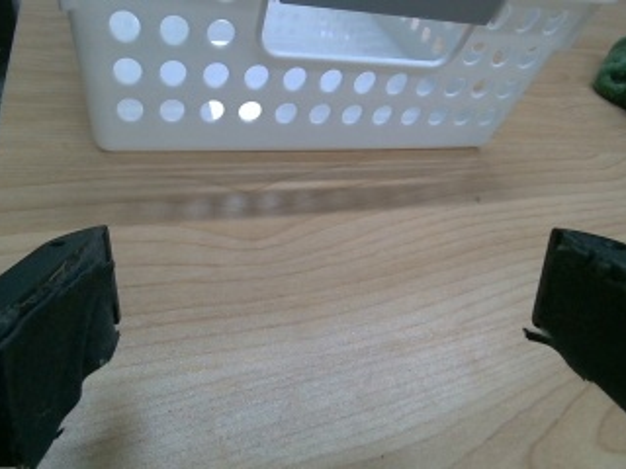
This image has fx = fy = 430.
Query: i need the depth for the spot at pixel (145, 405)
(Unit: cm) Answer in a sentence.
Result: In this image, the depth of the spot at pixel (145, 405) is roughly 10.6 cm.
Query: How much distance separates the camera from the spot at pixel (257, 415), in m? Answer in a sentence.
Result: From where the picture was taken, the spot at pixel (257, 415) is about 0.113 m away.
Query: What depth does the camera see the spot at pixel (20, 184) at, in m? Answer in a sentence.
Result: From where the picture was taken, the spot at pixel (20, 184) is about 0.141 m away.
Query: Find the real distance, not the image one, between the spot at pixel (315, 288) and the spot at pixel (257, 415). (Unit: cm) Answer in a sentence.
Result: Measured point to point, the spot at pixel (315, 288) and the spot at pixel (257, 415) are 4.7 cm apart.
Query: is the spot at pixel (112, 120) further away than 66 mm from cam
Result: yes
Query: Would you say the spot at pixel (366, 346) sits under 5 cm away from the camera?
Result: no
